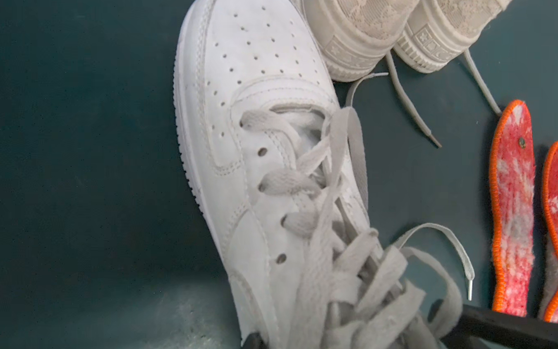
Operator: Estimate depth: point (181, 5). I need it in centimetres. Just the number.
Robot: 17.6
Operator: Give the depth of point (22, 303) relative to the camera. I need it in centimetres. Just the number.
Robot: 13.1
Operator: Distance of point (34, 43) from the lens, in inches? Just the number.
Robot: 5.8
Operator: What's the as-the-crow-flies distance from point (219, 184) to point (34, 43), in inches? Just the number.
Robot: 4.5
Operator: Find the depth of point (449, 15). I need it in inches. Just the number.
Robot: 7.8
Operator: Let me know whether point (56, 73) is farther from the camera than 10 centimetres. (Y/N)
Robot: Y.
